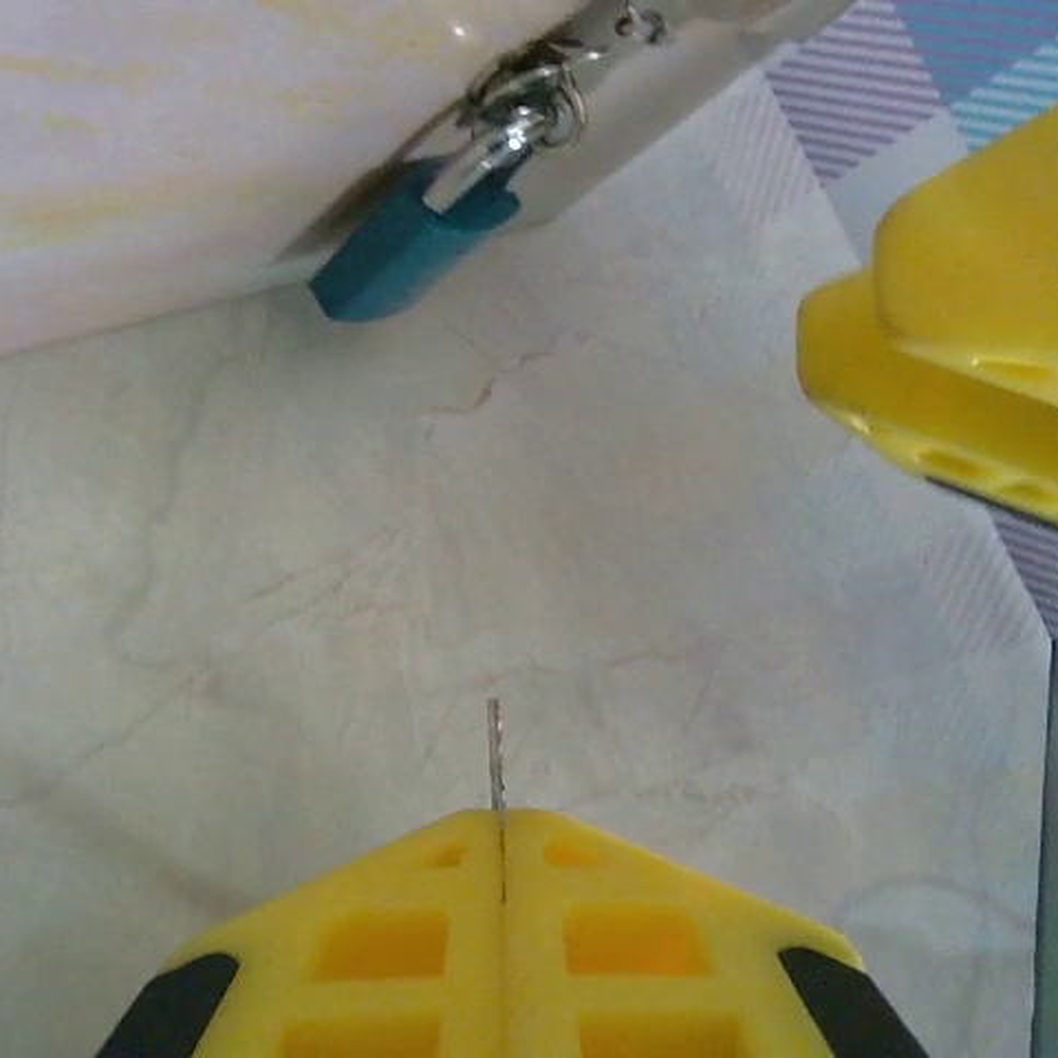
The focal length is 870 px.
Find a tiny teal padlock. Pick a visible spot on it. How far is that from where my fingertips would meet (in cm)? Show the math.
Where the fingertips would meet: pixel (504, 859), depth ≈ 9.3 cm
Tiny teal padlock: pixel (448, 203), depth ≈ 11.8 cm
Ahead = object depth − fingertip depth = 11.8 − 9.3 = 2.5 cm
Right of the fingertips ≈ -0.7 cm
Down from the fingertips ≈ -8.0 cm
Straight-line distance = √(ahead² + right² + down²) = √(2.5² + (-0.7)² + (-8.0)²) = 8.4 cm
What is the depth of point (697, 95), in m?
0.179
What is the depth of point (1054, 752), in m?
0.425
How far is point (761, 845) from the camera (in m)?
0.188
